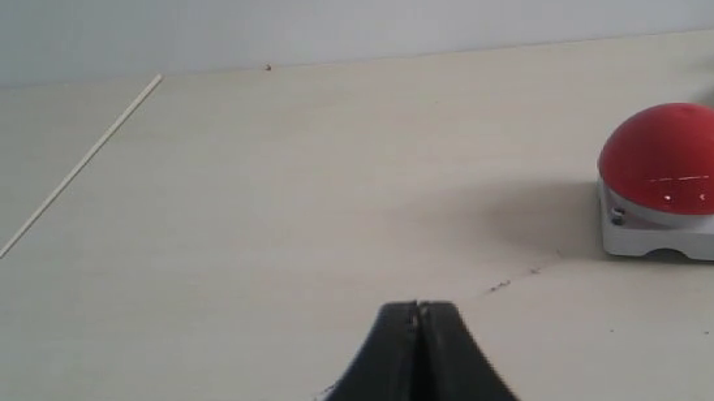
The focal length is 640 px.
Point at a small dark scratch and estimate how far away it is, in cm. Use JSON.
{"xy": [516, 279], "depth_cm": 38.6}
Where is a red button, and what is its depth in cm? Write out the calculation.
Pixel: (680, 160)
Endpoints: (676, 251), (684, 103)
Apparent span = sqrt((684 - 676)^2 + (251 - 103)^2) = 148 px
Actual span: about 8.6 cm
Depth = focal length * actual span / apparent span = 640 * 8.6 / 148 = 37.2 cm
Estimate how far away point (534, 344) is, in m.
0.343
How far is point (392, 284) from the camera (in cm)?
39.5
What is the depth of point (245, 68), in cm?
71.1
